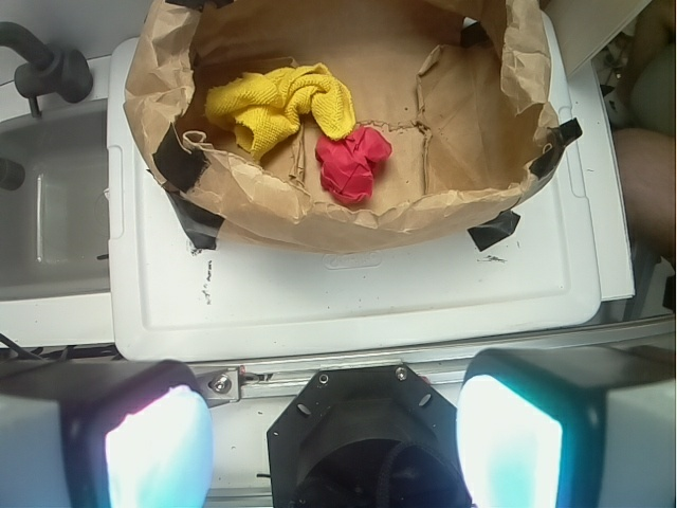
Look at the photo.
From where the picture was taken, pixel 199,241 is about 11 in away.
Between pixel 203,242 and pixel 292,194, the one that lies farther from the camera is pixel 203,242.
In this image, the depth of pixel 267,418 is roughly 11 in.
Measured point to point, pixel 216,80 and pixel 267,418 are 11 in apart.
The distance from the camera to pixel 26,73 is 11 in.
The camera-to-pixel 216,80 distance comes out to 12 in.
